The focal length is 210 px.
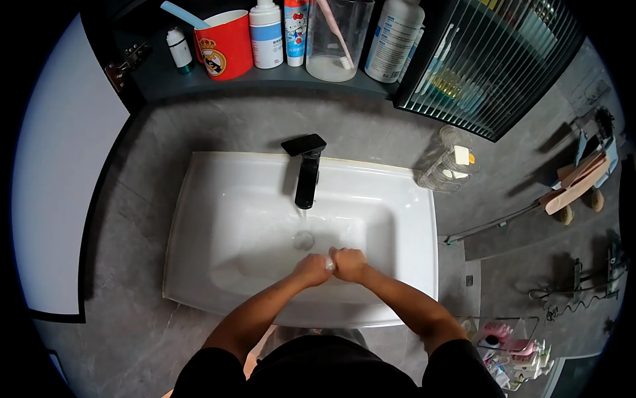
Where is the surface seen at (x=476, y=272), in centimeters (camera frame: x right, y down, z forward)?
(138.9, 60.4, 141.9)

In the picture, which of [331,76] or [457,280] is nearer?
[331,76]

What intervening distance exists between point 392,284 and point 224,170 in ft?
1.828

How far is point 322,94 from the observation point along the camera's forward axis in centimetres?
37.3

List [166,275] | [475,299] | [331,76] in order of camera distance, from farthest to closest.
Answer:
[475,299], [166,275], [331,76]

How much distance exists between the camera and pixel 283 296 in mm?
377

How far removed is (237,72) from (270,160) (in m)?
0.354

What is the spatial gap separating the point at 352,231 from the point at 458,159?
15.62 inches

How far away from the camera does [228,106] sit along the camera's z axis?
0.398 metres

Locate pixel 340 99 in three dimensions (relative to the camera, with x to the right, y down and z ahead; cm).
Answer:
(3.2, -22.1, 38.0)

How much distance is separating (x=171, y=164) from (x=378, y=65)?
0.559m

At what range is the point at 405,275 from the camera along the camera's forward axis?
53.0cm

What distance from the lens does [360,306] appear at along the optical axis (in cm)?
49.0

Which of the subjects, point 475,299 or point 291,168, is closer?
point 291,168

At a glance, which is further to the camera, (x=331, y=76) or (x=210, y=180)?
(x=210, y=180)

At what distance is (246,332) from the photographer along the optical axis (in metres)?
0.277

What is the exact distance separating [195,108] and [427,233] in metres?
0.731

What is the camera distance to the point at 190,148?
20.29 inches

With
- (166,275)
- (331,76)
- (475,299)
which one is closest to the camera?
(331,76)

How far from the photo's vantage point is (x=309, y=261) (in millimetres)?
477

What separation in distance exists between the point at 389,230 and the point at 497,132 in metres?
0.411

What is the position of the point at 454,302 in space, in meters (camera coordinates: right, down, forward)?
(1.111, 0.824, 1.354)

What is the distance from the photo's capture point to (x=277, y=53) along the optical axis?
0.773 feet
